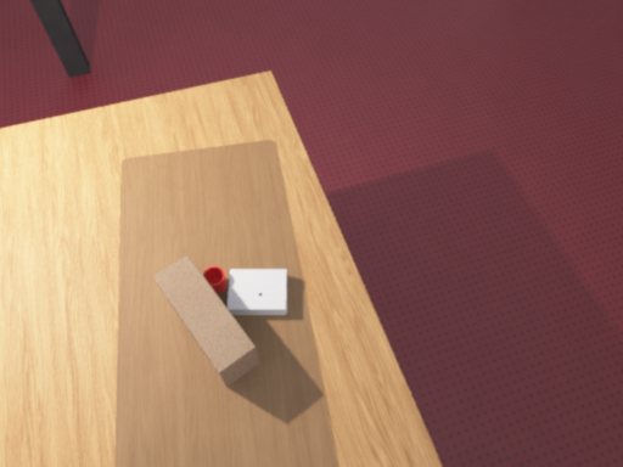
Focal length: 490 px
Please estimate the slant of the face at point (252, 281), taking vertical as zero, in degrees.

90

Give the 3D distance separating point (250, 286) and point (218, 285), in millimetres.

46

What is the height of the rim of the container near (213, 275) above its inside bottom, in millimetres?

30

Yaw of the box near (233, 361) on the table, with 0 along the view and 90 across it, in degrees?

39

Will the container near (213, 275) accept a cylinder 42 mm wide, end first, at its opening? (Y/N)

N

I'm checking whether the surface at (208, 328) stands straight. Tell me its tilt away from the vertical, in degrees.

90

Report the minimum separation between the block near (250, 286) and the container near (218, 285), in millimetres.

6

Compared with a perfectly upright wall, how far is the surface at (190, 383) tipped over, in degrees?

90

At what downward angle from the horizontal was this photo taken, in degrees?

58

